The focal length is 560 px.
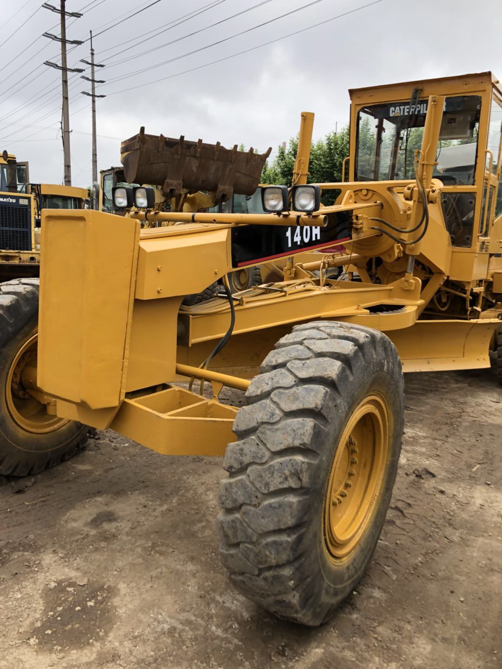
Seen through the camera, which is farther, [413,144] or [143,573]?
[413,144]

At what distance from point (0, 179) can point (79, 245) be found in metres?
10.3

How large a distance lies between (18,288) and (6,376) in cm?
57

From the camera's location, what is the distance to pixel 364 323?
174 inches

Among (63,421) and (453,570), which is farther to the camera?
(63,421)

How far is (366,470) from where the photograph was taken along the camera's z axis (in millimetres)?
2963

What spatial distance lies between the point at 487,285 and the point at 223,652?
17.7 ft

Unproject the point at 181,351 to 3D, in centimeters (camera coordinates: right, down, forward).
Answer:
(-46, 11, 365)

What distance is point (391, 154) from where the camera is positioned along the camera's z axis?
5.86 meters

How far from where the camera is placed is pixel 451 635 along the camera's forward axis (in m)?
2.49

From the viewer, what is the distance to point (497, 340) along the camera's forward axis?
6.27 meters

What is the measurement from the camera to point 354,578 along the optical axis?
8.72ft

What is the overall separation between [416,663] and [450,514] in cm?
143

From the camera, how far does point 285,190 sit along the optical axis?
120 inches

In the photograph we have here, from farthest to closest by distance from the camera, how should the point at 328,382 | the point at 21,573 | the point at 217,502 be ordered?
the point at 217,502 > the point at 21,573 > the point at 328,382

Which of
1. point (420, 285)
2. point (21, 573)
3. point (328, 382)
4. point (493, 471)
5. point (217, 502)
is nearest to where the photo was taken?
point (328, 382)

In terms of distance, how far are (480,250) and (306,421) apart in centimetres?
432

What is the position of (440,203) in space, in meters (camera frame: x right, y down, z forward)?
(1.79, -1.24, 5.27)

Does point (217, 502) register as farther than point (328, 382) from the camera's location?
Yes

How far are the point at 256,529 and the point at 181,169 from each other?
376 centimetres

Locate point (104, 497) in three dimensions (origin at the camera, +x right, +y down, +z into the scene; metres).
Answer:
(-0.95, 1.06, 3.62)

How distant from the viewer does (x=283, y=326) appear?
4102mm

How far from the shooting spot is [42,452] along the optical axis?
384 cm
